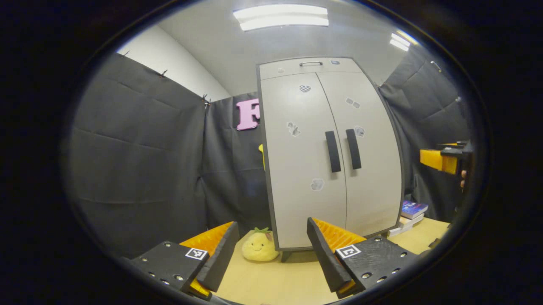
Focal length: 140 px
So how far away from us is the tall grey shoe cabinet near x=297, y=169 in this picture?
About 477 millimetres.
am i right that the spot at x=301, y=92 is further from camera than the spot at x=232, y=151
No.
Which of these two is further from the camera: the yellow plush toy near x=259, y=247, the spot at x=359, y=116?
The yellow plush toy near x=259, y=247.
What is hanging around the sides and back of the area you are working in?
Black fabric curtains
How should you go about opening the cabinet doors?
Grip one of the dark vertical handles firmly and pull the door slowly outward, keeping clear of its swing.
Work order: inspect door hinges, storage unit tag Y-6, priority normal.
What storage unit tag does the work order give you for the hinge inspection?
The storage unit tag is Y-6.
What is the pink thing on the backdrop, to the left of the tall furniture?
A letter F
